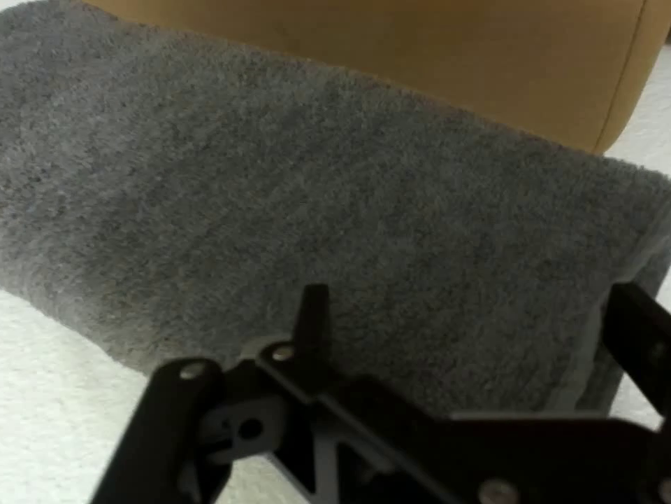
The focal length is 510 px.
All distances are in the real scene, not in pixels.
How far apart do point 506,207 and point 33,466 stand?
0.236m

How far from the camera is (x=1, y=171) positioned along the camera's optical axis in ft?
0.764

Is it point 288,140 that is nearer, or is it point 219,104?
point 288,140

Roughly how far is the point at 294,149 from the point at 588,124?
0.209 m

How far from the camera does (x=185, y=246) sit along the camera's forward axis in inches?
7.55

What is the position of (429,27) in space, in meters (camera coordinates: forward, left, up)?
(0.333, -0.062, 0.147)

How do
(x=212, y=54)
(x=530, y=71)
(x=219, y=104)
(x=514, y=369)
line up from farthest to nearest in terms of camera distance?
(x=530, y=71)
(x=212, y=54)
(x=219, y=104)
(x=514, y=369)

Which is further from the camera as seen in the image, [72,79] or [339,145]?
[72,79]

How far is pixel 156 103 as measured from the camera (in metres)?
0.256

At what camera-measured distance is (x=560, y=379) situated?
139 millimetres

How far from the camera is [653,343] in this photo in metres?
0.127

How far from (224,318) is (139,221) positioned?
2.42 inches

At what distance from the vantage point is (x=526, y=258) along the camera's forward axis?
0.537 feet

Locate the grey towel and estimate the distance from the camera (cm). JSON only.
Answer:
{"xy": [289, 195], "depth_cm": 20.2}

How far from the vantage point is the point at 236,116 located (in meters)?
0.241

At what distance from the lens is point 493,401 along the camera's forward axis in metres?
0.136

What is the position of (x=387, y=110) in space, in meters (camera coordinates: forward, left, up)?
(0.225, -0.023, 0.062)

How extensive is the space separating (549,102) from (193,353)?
274 mm
